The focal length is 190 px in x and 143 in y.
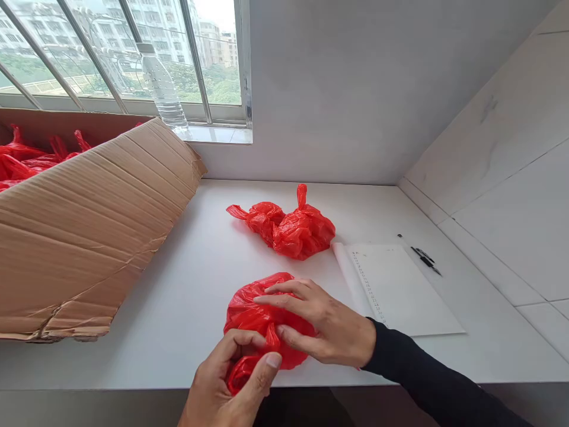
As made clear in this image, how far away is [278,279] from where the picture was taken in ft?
1.112

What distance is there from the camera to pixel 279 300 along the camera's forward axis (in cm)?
23.8

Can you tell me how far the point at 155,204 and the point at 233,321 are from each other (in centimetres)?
29.5

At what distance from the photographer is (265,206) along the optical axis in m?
0.442

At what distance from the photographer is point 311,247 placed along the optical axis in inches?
15.12

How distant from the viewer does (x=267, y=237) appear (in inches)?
15.26

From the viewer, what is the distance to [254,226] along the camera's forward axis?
396 millimetres

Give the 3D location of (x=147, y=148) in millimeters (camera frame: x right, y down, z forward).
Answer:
(-273, -172, 358)

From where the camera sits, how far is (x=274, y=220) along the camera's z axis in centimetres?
42.4

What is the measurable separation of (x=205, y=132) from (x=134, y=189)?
44.0 centimetres

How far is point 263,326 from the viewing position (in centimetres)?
23.6

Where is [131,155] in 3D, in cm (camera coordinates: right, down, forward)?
(-27.7, -13.9, 32.5)

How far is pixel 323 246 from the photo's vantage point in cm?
41.8

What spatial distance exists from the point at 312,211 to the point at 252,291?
0.233 m

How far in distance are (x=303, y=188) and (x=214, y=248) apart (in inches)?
13.40

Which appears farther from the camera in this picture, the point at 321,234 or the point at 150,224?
the point at 321,234

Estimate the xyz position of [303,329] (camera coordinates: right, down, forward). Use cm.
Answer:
(2.5, 21.0, 25.7)

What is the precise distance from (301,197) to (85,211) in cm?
36.4

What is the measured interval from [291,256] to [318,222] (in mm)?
109
